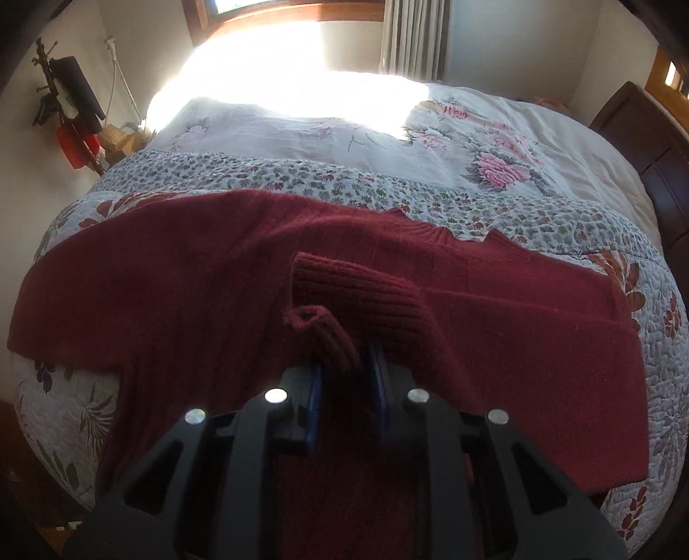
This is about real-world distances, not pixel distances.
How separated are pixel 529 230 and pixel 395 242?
0.691 ft

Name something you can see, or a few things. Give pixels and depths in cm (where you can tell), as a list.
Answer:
- quilted bed (302, 172): 30.9 cm
- wall (32, 187)
- dark red knitted sweater (181, 293): 17.1 cm
- white flowered cover (474, 142): 57.9 cm

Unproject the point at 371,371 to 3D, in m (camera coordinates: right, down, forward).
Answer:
(0.010, 0.035, 0.099)

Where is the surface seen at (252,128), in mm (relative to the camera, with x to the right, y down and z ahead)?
(-287, -473, 679)

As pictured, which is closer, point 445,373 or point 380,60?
point 445,373

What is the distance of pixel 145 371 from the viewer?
14.7cm

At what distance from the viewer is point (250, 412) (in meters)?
0.070

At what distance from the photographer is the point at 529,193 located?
46.4 centimetres

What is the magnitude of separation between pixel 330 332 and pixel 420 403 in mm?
44

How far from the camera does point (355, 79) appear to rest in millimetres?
835

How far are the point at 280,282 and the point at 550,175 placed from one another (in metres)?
0.727

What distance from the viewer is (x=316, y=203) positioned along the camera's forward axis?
228mm

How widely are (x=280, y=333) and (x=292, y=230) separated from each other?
0.077 metres

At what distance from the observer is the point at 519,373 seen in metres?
0.129

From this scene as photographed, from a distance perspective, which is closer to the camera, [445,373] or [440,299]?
[445,373]

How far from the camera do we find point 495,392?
12.3 centimetres

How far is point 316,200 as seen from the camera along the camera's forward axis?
0.232m

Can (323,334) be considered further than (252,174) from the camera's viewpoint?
No
